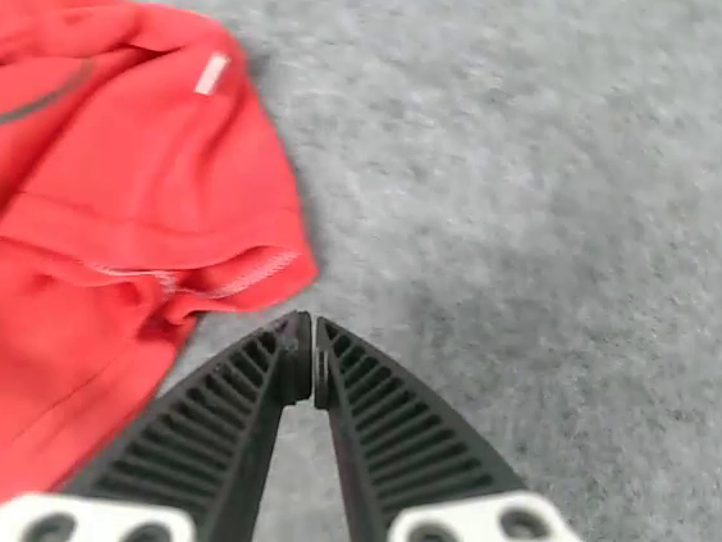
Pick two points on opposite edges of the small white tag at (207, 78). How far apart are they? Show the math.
Physical size ≈ 1.7 cm
Opposite edges: (200, 93), (222, 54)
Apparent size = sqrt((222 - 200)^2 + (93 - 54)^2) = 45 px
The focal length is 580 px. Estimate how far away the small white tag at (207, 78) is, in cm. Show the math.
Distance = focal length * physical size / apparent size = 580 * 1.7 / 45 = 21.9 cm
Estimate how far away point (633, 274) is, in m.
0.217
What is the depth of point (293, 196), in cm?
20.7
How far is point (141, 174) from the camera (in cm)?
20.5
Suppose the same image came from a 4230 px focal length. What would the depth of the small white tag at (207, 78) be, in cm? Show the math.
Distance = focal length * physical size / apparent size = 4230 * 1.7 / 45 = 159.8 cm
